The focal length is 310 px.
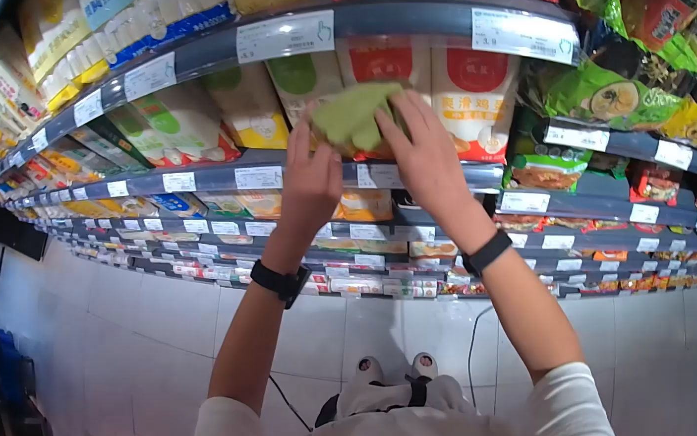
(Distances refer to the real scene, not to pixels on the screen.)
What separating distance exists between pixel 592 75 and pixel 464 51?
14.2 centimetres

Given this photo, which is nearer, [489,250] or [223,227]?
[489,250]

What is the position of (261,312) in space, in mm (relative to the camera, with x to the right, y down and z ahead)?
(-107, 111, 344)

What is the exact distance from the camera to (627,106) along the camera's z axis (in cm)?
20.0

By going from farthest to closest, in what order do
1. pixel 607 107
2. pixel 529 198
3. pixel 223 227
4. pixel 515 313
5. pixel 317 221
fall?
1. pixel 223 227
2. pixel 529 198
3. pixel 317 221
4. pixel 515 313
5. pixel 607 107

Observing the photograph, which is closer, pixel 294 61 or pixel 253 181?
pixel 294 61

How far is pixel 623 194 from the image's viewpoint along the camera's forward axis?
44.6 centimetres

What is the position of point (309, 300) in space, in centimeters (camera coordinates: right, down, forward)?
(-20.6, 42.4, 153.6)

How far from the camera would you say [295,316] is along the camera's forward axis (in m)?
1.52

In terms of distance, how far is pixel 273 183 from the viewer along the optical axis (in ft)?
1.70

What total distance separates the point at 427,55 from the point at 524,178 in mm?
267

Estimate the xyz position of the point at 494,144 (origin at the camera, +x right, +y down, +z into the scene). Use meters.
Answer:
(0.204, -0.107, 0.390)

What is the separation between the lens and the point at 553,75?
0.23 meters

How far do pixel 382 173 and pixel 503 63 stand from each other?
25.0 cm

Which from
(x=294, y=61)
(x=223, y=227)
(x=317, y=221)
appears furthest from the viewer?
(x=223, y=227)

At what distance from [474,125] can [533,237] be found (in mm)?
461

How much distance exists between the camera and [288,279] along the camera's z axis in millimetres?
383

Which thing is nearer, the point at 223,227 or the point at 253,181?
the point at 253,181

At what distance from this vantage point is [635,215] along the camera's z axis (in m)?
0.44

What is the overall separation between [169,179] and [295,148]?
35.7 centimetres

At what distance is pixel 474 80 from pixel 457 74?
0.02 meters

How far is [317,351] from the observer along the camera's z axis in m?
1.48

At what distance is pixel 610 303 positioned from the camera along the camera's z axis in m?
1.24
